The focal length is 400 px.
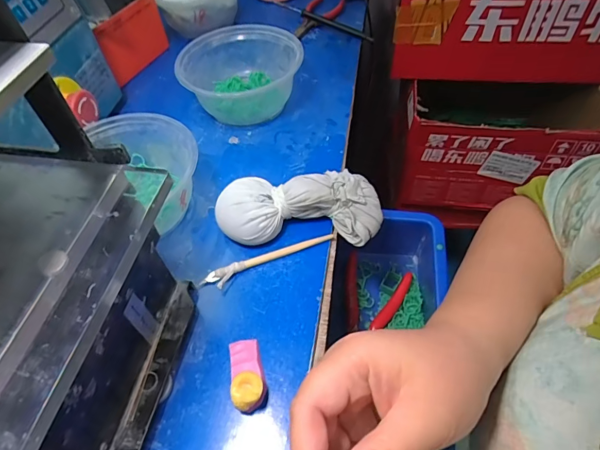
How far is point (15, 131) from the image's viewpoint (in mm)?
333

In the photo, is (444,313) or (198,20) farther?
(198,20)

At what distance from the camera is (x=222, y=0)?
543 millimetres

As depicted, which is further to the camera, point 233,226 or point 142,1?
point 142,1

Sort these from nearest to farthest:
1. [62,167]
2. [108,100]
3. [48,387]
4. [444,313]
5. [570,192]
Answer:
1. [48,387]
2. [62,167]
3. [444,313]
4. [570,192]
5. [108,100]

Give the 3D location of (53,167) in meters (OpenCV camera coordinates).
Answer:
(-0.126, -0.030, 0.201)

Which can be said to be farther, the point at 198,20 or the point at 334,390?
the point at 198,20

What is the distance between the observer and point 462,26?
547mm

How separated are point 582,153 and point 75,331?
2.153 ft

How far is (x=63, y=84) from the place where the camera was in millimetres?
372

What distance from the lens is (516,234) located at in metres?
0.305

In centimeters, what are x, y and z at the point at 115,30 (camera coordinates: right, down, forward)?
(-21.6, -22.8, 45.9)

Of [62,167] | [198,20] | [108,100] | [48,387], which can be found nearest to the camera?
[48,387]

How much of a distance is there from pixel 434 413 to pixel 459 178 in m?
0.531

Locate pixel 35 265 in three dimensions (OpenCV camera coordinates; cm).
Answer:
(-11.0, 1.7, 16.4)

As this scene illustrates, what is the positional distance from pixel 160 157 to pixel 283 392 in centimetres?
25.5

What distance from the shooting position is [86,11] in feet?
1.347

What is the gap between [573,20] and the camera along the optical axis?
1.709 feet

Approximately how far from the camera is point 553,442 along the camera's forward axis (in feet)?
0.635

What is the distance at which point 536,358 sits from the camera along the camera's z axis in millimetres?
220

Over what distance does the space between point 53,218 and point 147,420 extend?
0.149 m

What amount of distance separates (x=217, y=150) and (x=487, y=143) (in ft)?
1.308

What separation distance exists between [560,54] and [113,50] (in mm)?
598
